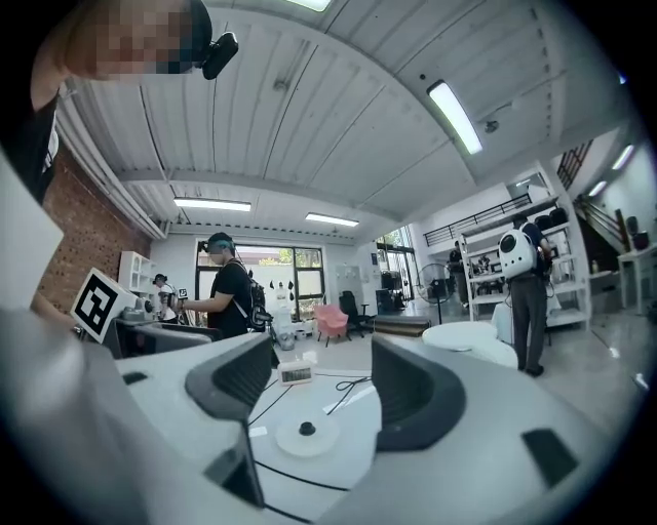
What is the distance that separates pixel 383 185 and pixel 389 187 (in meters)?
0.161

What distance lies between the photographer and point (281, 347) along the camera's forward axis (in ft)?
9.933

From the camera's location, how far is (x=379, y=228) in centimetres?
418.0

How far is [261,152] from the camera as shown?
1.652 metres

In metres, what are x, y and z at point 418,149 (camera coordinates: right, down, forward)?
(1.356, -1.574, 1.659)

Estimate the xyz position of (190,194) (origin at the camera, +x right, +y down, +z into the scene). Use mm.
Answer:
(-2223, -1173, 2074)

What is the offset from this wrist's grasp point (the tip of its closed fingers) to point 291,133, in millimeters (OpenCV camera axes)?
(-326, -1522, 1349)

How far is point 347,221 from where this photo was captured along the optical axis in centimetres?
305.2

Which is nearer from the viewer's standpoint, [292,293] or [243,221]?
[243,221]

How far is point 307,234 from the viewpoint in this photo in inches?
173.74

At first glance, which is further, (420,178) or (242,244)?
(242,244)

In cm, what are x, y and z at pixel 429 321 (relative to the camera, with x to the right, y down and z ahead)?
(240.0, 129.8, 288.6)

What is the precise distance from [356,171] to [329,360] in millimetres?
3055

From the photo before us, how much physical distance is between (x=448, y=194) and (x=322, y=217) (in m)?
2.703

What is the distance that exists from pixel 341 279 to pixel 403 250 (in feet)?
9.378

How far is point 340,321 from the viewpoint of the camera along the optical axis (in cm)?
330.4

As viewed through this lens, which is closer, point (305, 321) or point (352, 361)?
point (352, 361)

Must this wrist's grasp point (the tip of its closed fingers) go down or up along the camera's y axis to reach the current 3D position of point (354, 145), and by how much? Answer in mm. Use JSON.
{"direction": "up", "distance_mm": 1546}

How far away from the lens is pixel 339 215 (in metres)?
3.552

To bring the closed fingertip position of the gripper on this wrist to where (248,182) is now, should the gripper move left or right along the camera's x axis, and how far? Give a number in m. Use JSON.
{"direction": "left", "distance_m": 1.038}

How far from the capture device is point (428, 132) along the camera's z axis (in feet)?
4.517

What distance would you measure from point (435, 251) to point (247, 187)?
22.036ft

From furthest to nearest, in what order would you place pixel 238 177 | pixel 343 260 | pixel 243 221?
pixel 343 260 > pixel 243 221 > pixel 238 177

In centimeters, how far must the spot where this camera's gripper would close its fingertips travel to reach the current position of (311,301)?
447.0

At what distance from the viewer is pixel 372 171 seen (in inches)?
85.18

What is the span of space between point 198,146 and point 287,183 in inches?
54.09

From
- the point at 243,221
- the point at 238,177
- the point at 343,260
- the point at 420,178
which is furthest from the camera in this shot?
the point at 343,260
